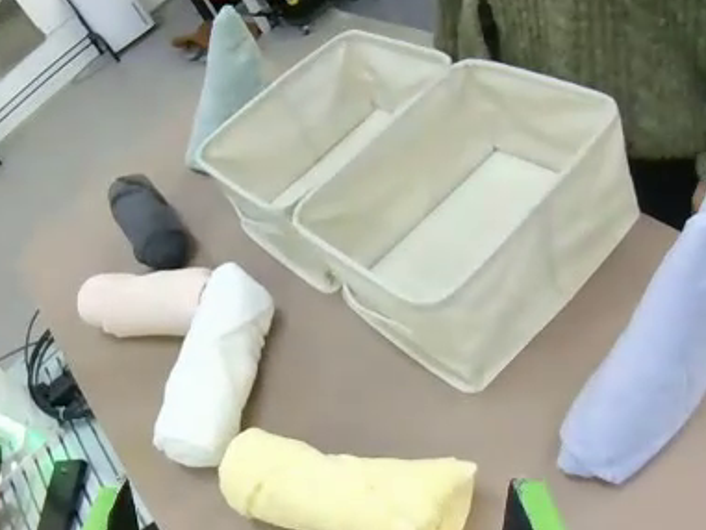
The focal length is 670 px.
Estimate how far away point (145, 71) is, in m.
3.633
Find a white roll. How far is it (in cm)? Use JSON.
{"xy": [208, 384], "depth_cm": 67.4}
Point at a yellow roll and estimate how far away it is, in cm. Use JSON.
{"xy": [390, 508], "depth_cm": 50.6}
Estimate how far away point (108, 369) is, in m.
0.872
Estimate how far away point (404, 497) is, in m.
0.505
